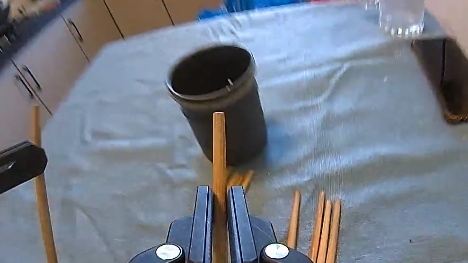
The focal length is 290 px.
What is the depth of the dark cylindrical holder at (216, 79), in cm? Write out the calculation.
Real size ≈ 12.1 cm
Edge pixels: (199, 50), (253, 158)
Size in the image = √((253 - 199)² + (158 - 50)²) = 121 px
Depth = focal length · real size / size in the image = 290 · 12.1 / 121 = 29.0 cm
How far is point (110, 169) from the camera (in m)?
0.35
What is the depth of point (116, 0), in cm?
151.5
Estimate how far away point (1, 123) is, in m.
0.89
